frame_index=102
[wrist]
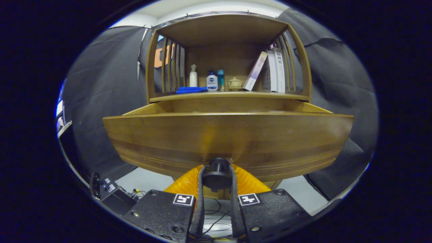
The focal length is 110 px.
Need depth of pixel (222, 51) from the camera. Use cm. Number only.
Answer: 51.4
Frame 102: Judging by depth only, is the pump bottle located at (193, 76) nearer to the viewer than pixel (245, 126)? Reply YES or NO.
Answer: NO
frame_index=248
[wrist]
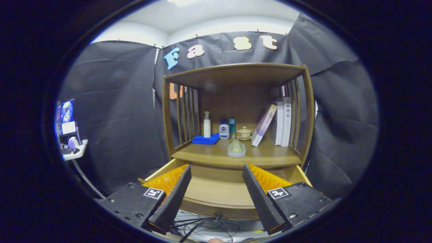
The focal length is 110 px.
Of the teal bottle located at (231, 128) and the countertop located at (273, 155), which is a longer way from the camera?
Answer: teal bottle
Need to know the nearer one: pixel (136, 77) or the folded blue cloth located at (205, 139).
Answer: folded blue cloth located at (205, 139)
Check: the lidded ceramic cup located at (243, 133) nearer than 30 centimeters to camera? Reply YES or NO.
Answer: NO
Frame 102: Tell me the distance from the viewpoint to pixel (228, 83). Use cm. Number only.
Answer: 54.3
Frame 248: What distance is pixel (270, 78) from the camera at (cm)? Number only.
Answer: 41.6
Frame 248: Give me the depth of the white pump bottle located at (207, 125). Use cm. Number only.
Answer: 67.8
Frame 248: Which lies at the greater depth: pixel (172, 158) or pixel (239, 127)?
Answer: pixel (239, 127)
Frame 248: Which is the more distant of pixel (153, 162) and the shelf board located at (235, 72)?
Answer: pixel (153, 162)
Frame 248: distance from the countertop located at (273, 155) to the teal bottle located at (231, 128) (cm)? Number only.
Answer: 33.3
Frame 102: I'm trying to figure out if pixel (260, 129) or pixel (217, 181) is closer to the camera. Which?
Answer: pixel (217, 181)
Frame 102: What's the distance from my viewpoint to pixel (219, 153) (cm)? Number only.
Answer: 14.4
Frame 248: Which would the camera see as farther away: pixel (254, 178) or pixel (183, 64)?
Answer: pixel (183, 64)
